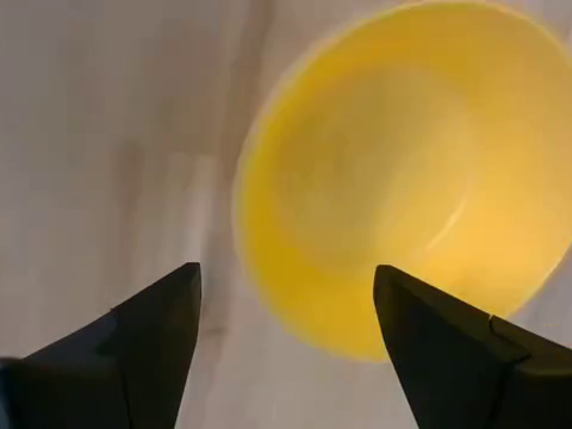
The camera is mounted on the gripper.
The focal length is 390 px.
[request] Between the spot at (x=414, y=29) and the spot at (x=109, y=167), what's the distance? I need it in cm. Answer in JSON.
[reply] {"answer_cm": 12.2}
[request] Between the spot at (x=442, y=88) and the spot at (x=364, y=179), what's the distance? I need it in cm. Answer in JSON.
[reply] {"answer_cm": 4.5}
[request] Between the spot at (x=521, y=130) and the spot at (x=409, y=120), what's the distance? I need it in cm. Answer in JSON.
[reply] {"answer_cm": 4.2}
